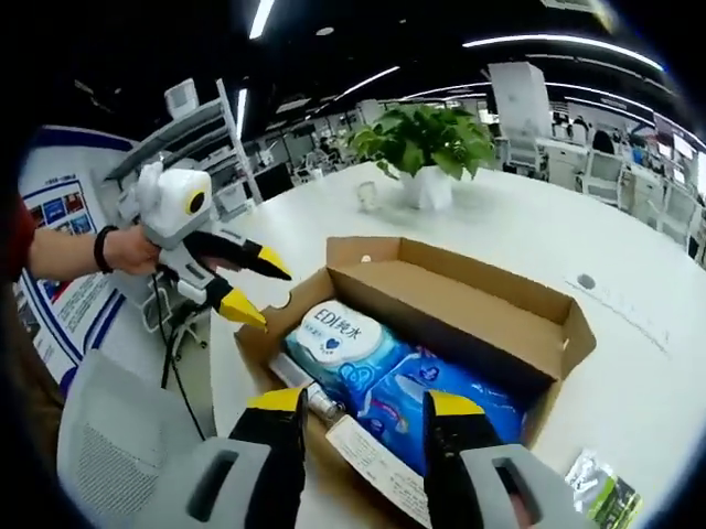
Question: How far is the blue pack at column 406, row 399 away from the spot at column 183, row 283 in millimeters? Roughly is fine.
Answer: Straight line: 218 mm.

Question: Is the potted plant or is the spot at column 480, row 211 the farther one from the camera?
Answer: I'd go with the spot at column 480, row 211.

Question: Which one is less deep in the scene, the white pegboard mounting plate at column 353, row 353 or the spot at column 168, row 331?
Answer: I don't see the white pegboard mounting plate anywhere in the frame.

Question: Which of the two, the spot at column 212, row 112 or the wipes pack at column 337, row 336, is further from the camera?
Answer: The spot at column 212, row 112, by depth.

